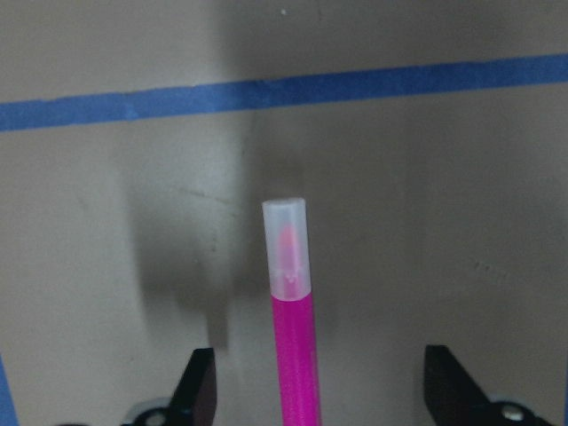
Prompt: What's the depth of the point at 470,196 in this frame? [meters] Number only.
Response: 0.159

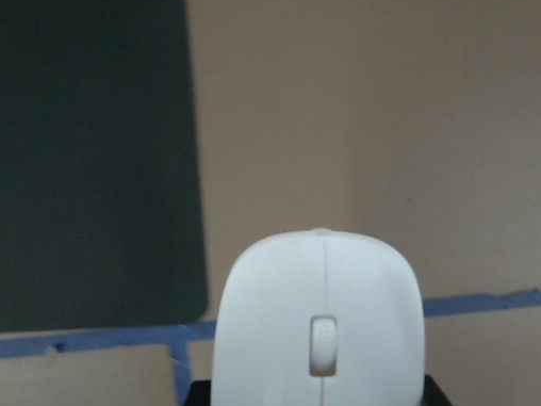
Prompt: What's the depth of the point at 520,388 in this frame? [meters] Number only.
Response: 0.255

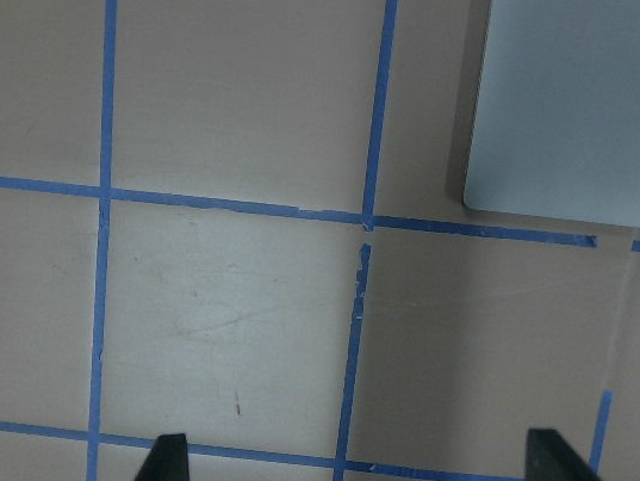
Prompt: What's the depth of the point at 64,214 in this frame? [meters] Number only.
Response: 0.507

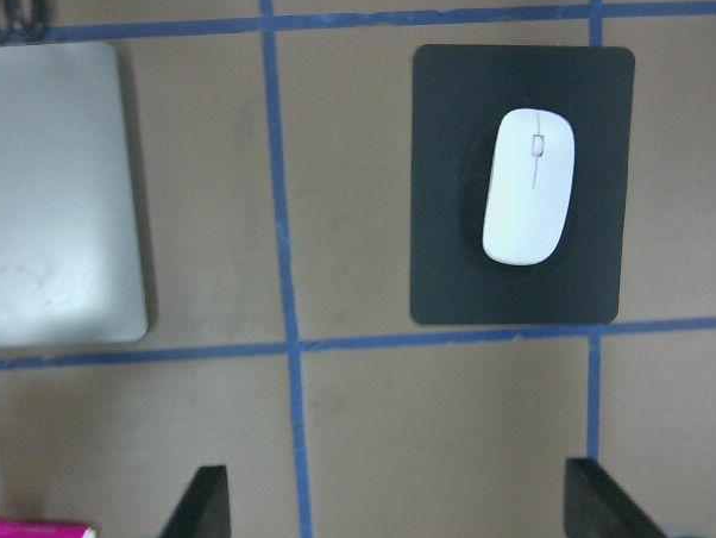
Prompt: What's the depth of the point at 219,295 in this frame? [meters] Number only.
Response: 0.420

